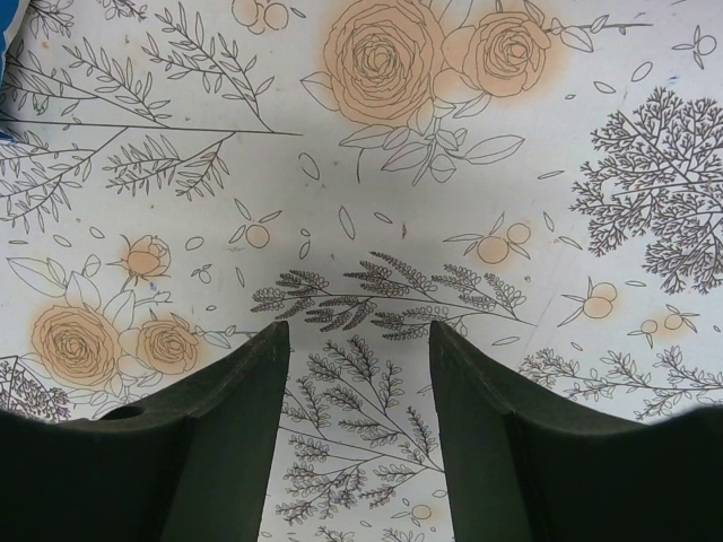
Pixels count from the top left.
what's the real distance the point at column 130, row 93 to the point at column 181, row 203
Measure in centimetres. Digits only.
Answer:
4.2
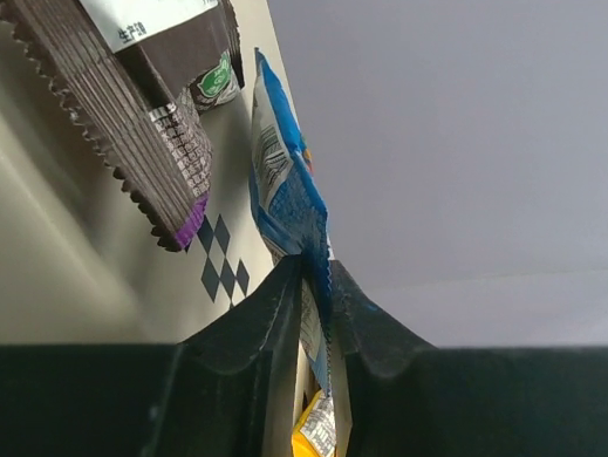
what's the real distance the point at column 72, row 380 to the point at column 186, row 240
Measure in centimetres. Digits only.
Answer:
6.9
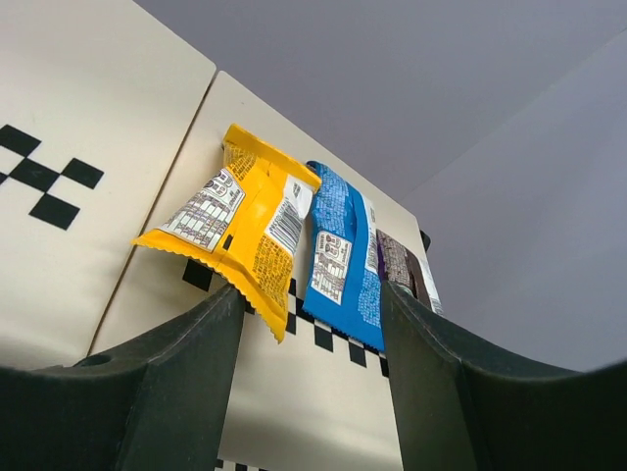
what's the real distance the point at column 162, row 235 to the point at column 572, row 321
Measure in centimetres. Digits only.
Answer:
52.5
